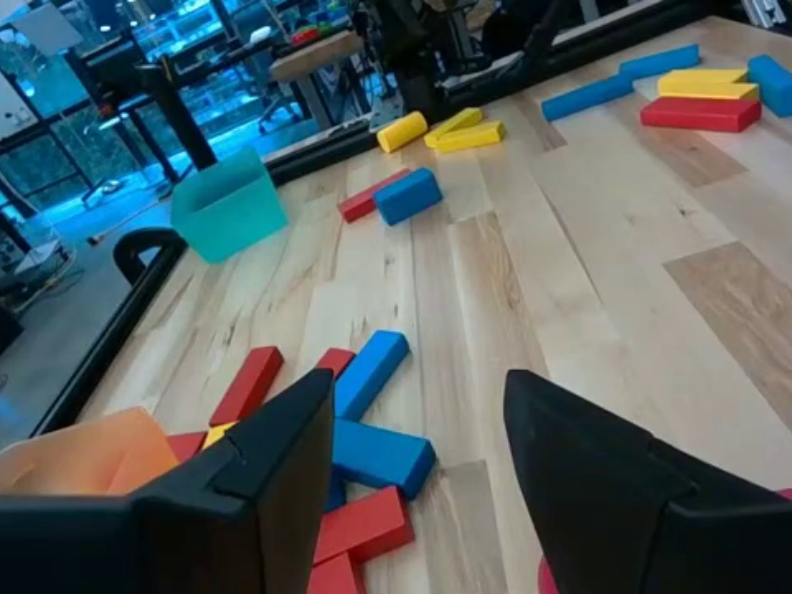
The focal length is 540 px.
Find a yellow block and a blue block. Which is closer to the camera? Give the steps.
Yellow block: at (480, 134), depth ≈ 60.3 cm
Blue block: at (381, 459), depth ≈ 28.5 cm
Depths: 28.5 < 60.3
Closer: blue block
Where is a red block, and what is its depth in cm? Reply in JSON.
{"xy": [246, 393], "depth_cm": 38.4}
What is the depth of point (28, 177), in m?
4.02
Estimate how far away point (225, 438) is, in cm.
7.4
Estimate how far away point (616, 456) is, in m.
0.07
